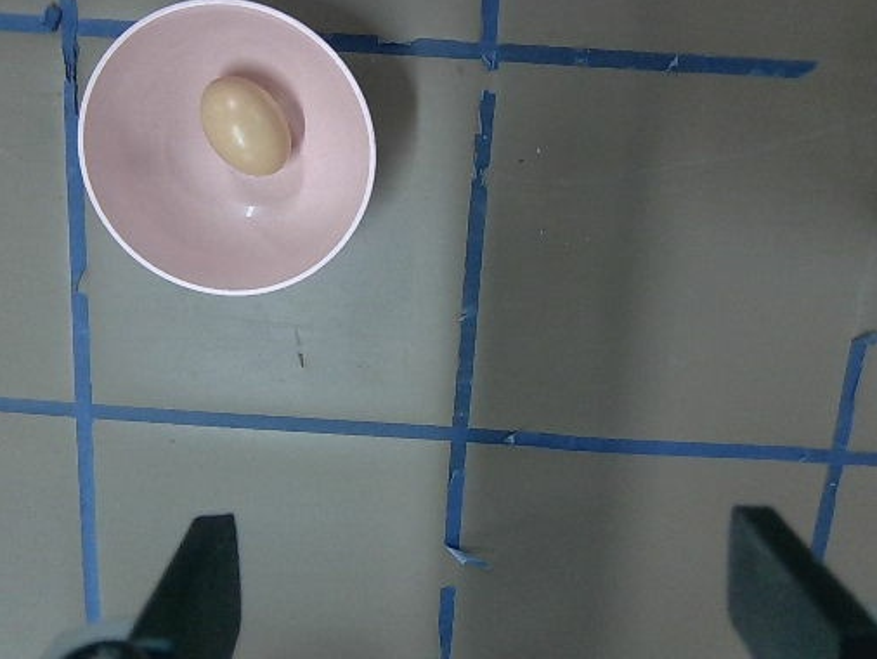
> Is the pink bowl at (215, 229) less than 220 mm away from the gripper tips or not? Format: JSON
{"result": false}
